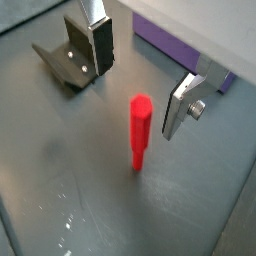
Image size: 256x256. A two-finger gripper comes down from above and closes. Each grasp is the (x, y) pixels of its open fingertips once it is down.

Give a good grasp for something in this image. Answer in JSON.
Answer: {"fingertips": [[119, 127], [159, 132]]}

